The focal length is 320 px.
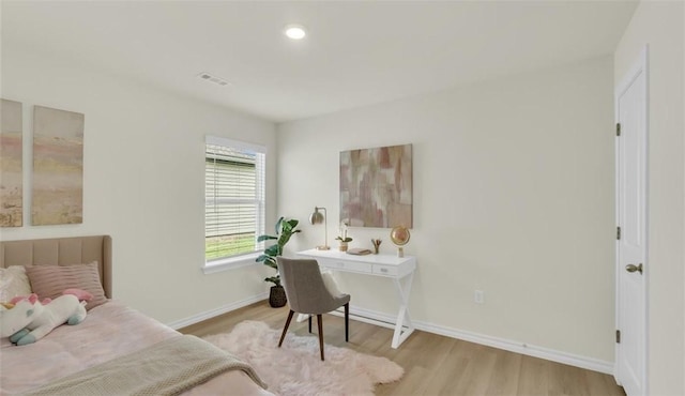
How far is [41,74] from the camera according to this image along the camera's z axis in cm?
246

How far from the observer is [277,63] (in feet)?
8.52

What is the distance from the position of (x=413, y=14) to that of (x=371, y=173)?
1.90 m

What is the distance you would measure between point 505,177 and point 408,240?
3.57ft

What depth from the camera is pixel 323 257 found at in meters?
3.42

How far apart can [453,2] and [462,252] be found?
213cm

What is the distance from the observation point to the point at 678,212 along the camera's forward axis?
1330 millimetres

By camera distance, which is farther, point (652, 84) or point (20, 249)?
point (20, 249)

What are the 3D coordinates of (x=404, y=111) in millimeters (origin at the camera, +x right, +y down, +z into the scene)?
(661, -926, 3463)

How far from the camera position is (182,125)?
11.2ft

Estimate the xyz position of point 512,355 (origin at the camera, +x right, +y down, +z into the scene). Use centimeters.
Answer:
(144, 134, 274)

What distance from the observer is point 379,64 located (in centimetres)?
262

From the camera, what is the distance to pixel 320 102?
358cm

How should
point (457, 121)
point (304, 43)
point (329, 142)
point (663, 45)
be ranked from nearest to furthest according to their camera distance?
point (663, 45), point (304, 43), point (457, 121), point (329, 142)

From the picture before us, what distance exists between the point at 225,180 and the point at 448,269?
8.95 feet

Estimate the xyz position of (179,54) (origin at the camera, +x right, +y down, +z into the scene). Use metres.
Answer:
(-1.23, -1.09, 2.43)

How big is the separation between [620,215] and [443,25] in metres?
1.80

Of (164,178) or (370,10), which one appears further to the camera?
(164,178)

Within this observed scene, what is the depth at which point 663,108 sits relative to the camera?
4.88 feet

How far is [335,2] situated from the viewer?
181cm

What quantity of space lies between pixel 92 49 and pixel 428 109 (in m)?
2.89

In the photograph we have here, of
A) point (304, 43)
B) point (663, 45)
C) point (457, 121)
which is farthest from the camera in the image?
point (457, 121)
